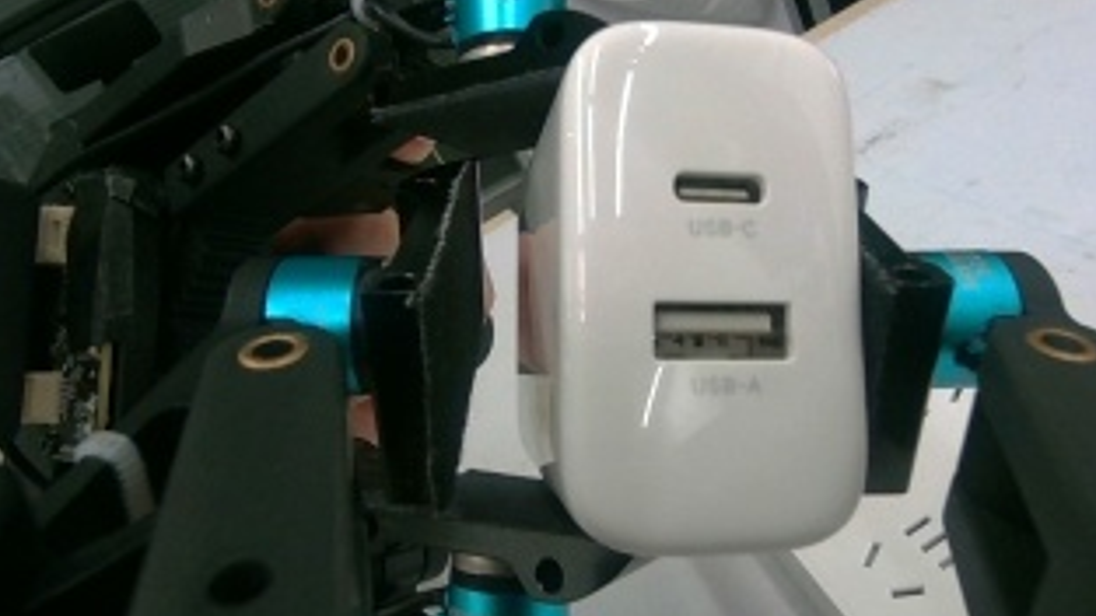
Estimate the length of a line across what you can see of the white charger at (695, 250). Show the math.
Real size ≈ 5.0 cm
Opposite edges: (695, 26), (695, 551)
Size in the image = 551 - 26 = 525 px
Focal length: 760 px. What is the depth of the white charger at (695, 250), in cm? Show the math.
Distance = focal length × real size / size in the image = 760 × 5.0 / 525 = 7.2 cm
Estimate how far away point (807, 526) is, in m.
0.071
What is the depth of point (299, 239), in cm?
14.6
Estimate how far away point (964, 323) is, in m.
0.078
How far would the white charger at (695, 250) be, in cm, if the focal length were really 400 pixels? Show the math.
Distance = focal length × real size / size in the image = 400 × 5.0 / 525 = 3.8 cm
